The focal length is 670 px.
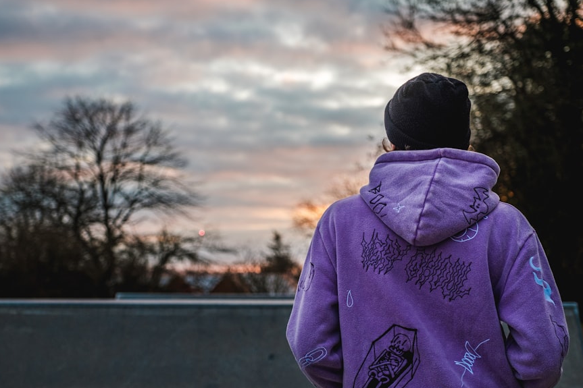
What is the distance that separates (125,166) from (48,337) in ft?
70.0

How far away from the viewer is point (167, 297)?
9.71 m

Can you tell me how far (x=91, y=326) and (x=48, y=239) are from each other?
11726mm

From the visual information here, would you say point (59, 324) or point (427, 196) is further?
point (59, 324)

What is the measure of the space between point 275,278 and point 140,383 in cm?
1478

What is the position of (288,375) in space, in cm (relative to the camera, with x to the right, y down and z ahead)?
(-3, 138, 505)

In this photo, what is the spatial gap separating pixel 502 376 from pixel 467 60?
1337 cm

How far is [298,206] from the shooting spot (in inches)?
1024

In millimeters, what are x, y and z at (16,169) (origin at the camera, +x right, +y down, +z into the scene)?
(-10491, -954, 25109)

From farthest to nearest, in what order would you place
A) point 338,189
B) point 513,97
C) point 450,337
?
1. point 338,189
2. point 513,97
3. point 450,337

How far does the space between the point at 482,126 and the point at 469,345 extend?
41.0ft

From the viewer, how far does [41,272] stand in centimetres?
1516

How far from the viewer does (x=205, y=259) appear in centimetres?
2426

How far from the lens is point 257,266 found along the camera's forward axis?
833 inches

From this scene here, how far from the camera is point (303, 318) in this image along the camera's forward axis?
5.82 feet

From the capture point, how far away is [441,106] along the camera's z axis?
1.77m

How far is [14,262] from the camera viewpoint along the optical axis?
47.1 feet

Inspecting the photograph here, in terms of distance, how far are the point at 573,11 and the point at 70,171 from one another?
18798mm

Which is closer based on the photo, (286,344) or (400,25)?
(286,344)

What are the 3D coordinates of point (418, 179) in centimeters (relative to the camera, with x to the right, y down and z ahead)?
(32, -4, 170)

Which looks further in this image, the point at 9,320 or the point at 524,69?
the point at 524,69

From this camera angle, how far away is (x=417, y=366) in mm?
1653

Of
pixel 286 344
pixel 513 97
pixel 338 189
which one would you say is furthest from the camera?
pixel 338 189
